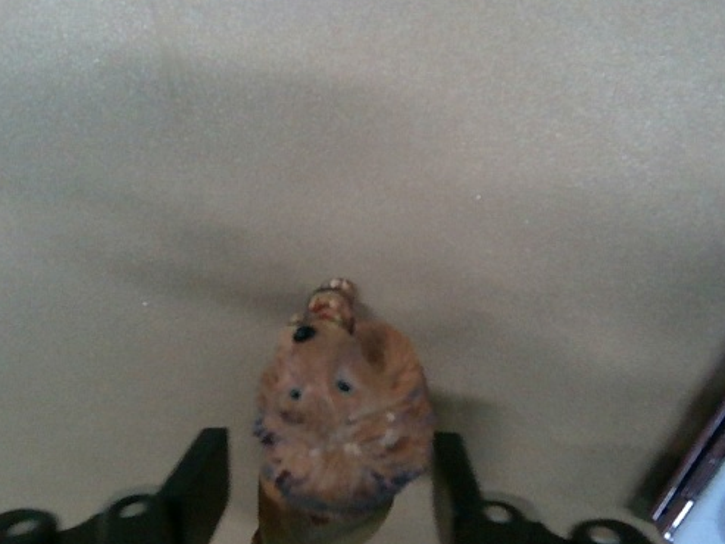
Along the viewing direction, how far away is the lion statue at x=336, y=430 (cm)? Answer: 8.9 centimeters
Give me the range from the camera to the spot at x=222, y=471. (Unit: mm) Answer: 155 millimeters
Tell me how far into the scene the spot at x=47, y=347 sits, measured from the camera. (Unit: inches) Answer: 6.7 inches
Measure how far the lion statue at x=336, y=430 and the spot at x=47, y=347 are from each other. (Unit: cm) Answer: 12.1 centimeters
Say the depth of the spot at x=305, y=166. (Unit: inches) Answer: 5.8 inches
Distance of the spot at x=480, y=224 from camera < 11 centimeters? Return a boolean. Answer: false
